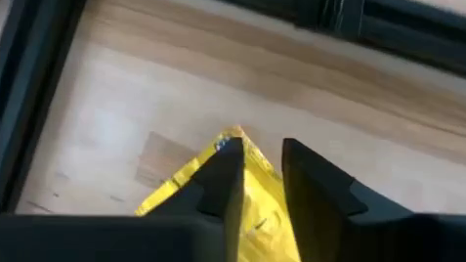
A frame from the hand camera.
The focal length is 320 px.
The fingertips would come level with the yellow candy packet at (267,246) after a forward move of 0.009 metres.
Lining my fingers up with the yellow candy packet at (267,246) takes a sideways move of 0.003 metres right.
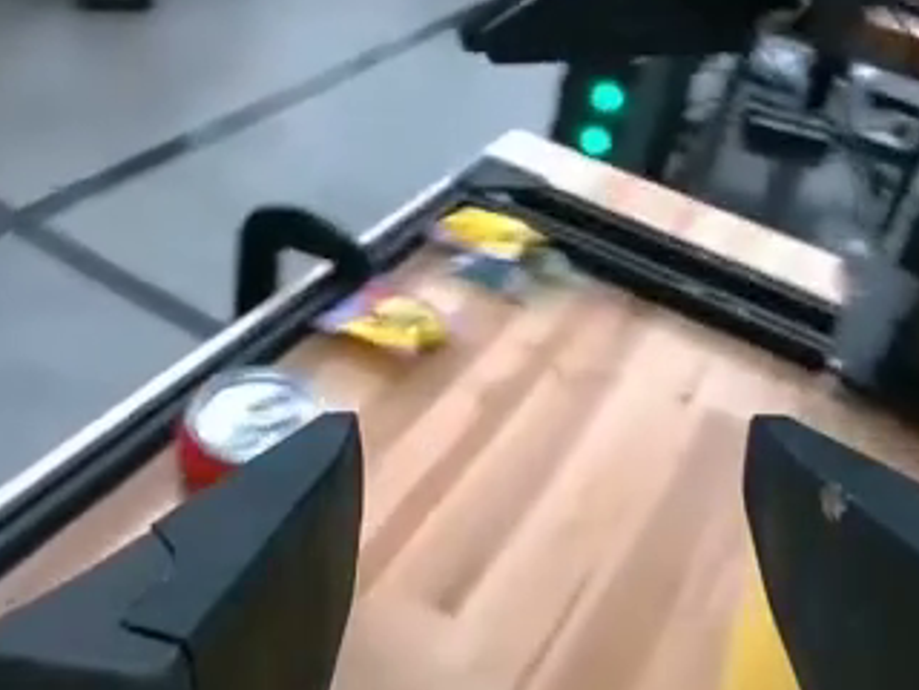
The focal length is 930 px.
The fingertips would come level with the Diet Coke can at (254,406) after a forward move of 0.243 metres.
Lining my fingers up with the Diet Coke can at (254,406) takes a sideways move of 0.102 metres left.
